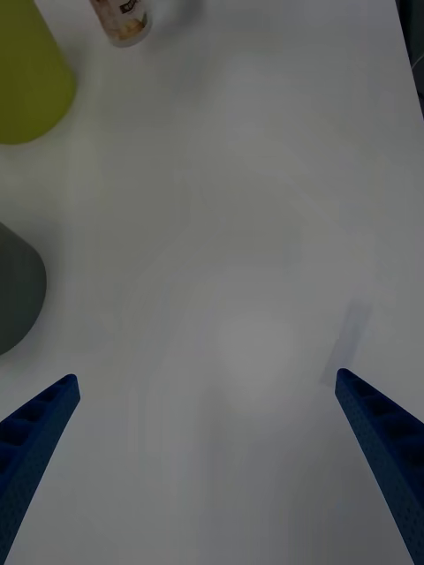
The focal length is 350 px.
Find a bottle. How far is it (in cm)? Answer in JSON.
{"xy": [123, 22], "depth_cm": 48.5}
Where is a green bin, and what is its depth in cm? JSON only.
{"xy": [26, 79], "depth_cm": 42.6}
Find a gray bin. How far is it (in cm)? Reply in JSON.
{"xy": [13, 291], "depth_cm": 35.6}
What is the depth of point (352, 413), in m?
0.13
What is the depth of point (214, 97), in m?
0.46
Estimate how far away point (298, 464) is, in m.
0.30
